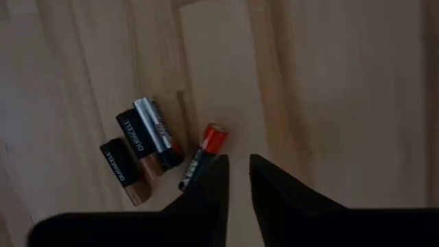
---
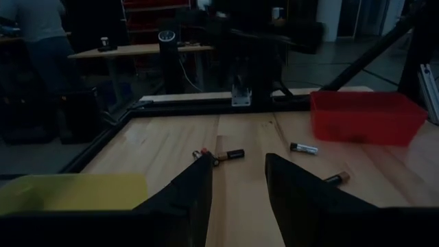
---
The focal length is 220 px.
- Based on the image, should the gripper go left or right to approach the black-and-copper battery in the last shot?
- right
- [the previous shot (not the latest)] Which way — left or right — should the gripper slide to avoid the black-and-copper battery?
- right
